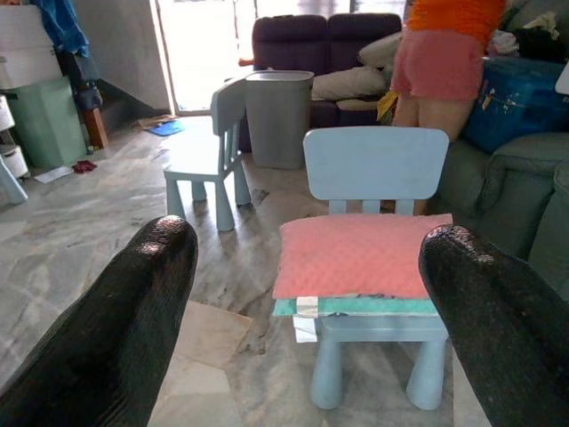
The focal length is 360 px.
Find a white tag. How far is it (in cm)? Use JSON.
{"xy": [305, 325], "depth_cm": 81.6}
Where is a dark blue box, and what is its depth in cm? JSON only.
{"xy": [518, 104], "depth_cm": 110.7}
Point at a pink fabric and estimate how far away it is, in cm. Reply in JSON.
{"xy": [352, 253], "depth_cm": 81.1}
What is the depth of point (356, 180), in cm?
96.2
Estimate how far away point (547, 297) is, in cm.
6.6
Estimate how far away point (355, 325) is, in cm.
82.3
